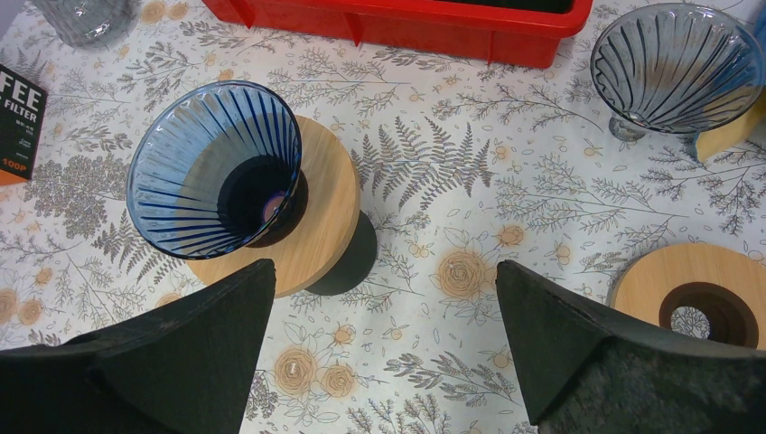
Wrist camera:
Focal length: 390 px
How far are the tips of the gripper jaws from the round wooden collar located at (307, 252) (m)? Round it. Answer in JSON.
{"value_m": 0.09}
